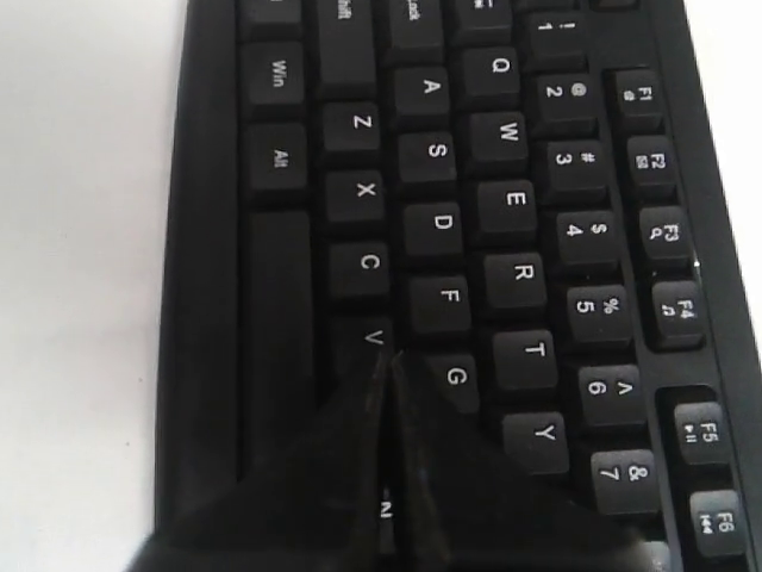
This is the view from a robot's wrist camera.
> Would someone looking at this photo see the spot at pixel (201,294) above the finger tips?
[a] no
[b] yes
b
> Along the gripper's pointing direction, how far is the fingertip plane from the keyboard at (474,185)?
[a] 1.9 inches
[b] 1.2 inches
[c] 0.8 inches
a
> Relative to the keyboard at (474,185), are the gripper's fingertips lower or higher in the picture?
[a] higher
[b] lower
b
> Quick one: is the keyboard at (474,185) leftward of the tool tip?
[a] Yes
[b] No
b
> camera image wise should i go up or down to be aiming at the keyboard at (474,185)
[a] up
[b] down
a
